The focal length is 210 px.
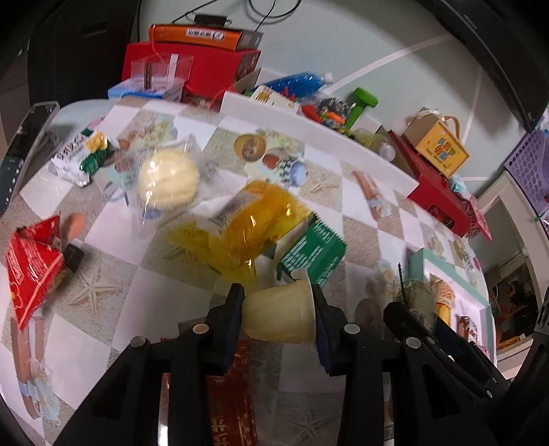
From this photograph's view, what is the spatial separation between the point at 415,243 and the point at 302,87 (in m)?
0.45

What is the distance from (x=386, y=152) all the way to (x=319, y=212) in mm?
298

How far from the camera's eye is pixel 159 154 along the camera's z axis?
0.498ft

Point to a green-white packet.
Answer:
[81,154]

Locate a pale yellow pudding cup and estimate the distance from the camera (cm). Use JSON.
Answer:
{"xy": [280, 314], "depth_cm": 9.9}

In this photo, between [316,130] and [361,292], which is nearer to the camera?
[361,292]

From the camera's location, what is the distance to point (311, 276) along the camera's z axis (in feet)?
0.53

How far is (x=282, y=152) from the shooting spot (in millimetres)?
262

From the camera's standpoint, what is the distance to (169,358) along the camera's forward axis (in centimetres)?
6.3

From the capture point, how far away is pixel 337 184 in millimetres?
275

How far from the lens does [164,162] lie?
0.496 feet

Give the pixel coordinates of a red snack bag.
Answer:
(33, 268)

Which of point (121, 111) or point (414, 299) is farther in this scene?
point (121, 111)

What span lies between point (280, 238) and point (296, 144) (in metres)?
0.17

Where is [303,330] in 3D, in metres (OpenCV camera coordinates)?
(0.014, 0.045, 0.094)

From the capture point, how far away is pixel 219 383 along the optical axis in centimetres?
11.0

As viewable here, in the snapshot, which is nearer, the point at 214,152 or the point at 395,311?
the point at 395,311

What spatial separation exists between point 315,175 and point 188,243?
19.0 centimetres

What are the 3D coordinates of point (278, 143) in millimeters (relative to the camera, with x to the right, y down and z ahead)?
(7, -126, 269)

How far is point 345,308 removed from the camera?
18.4cm

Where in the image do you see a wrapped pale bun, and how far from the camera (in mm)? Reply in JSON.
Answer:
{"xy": [168, 180], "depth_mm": 153}
